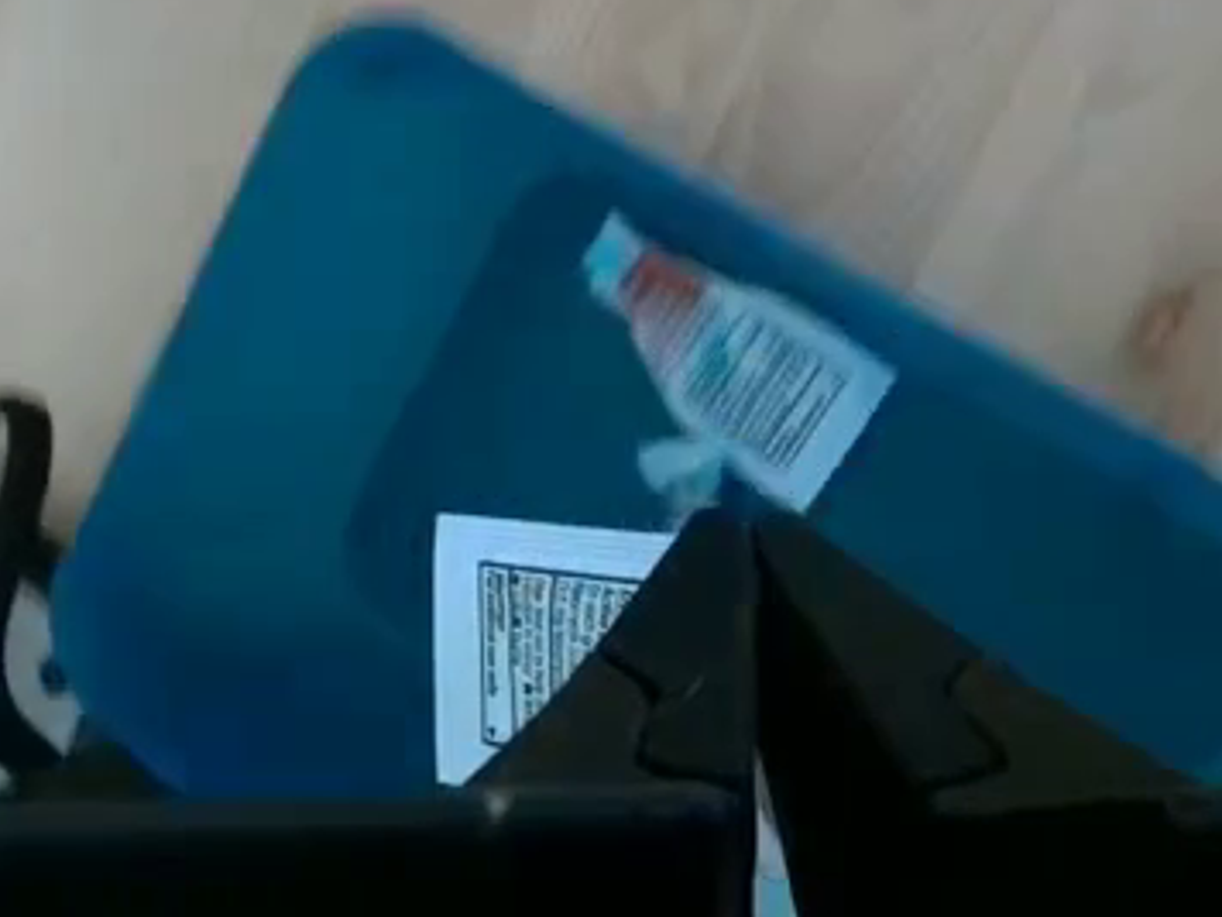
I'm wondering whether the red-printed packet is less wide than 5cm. Yes.
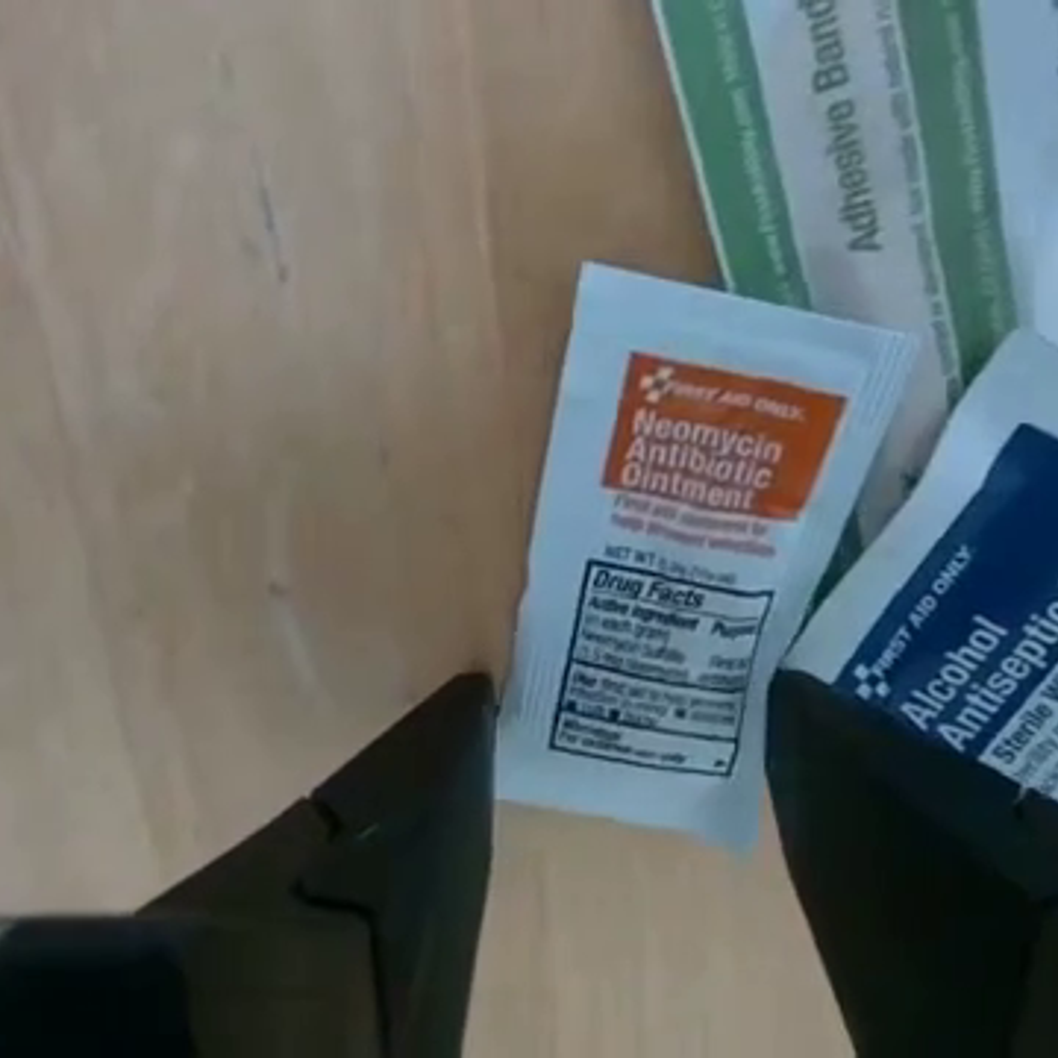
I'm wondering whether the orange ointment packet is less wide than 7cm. Yes.
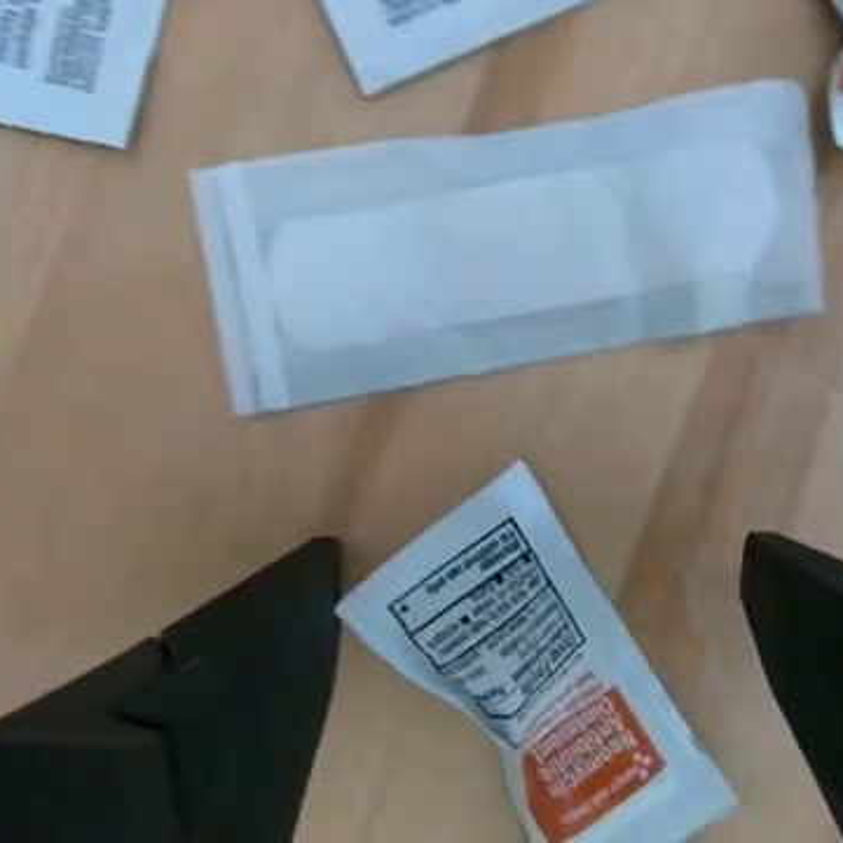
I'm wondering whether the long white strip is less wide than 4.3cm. Yes.
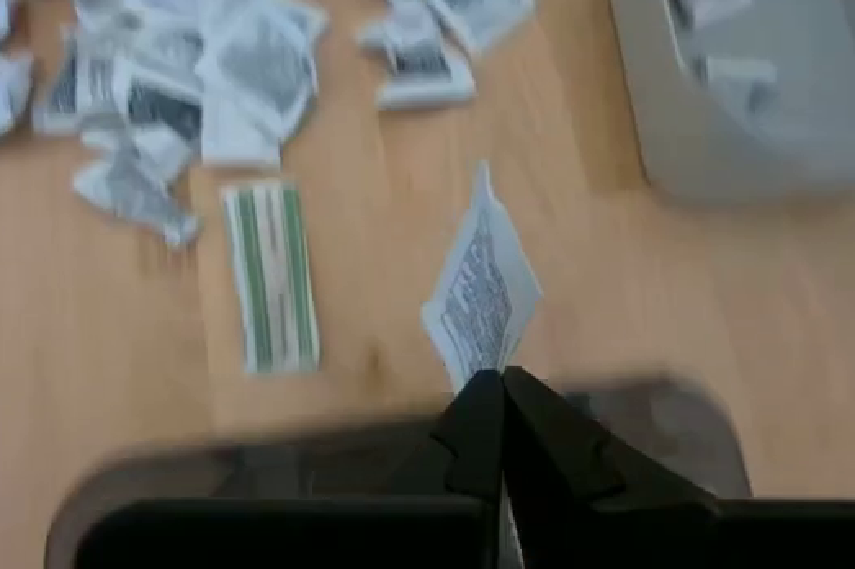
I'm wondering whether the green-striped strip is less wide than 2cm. No.
